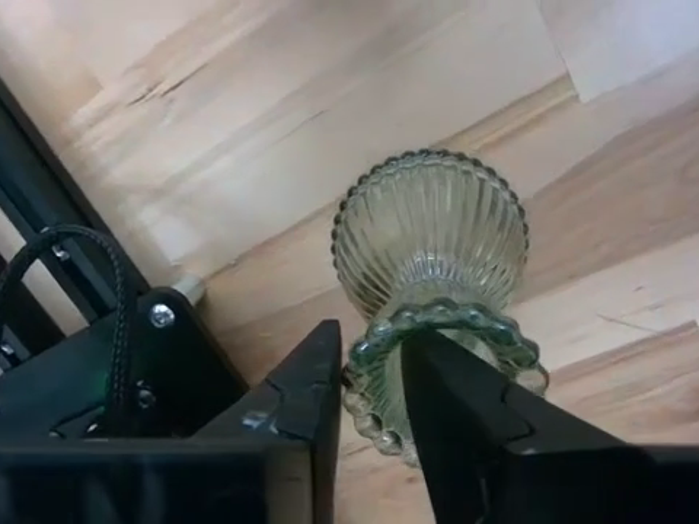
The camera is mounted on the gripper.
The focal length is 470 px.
Prompt: Guess how far the spot at (125, 34) is from the lens. Reply in plain English.
Response: The spot at (125, 34) appears at a camera distance of 174 mm.

Prompt: Camera distance of the spot at (631, 224)? Reply in plain English.
Response: The distance from the camera to the spot at (631, 224) is 180 mm.

Prompt: Would you say the spot at (631, 108) lies more than 100 mm from where the camera is?
Response: Yes.

Prompt: Find the depth of the spot at (306, 66). Reply in plain English.
Response: Relative to the camera, the spot at (306, 66) sits at a depth of 172 mm.

Prompt: Could you tell me how far apart the spot at (125, 34) and the spot at (631, 108) really are? Reply in plain English.
Response: The distance separating the spot at (125, 34) and the spot at (631, 108) is roughly 185 mm.

